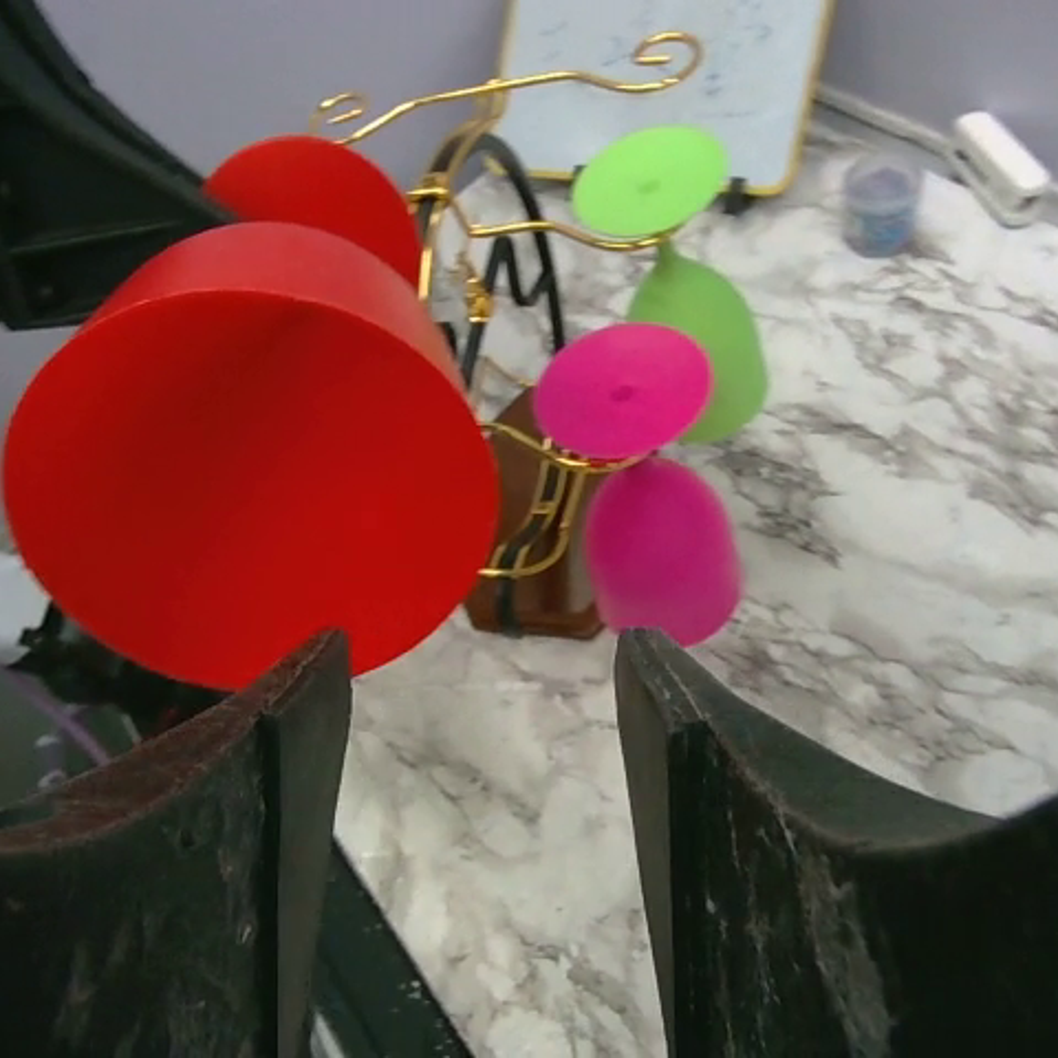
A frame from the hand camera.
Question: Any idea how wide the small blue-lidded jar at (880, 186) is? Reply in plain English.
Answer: In reality, the small blue-lidded jar at (880, 186) is 5.3 cm wide.

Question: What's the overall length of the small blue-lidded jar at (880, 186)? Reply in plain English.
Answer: The length of the small blue-lidded jar at (880, 186) is about 7.9 cm.

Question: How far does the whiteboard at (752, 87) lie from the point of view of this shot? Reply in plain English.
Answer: The whiteboard at (752, 87) lies at roughly 72.6 cm from the camera.

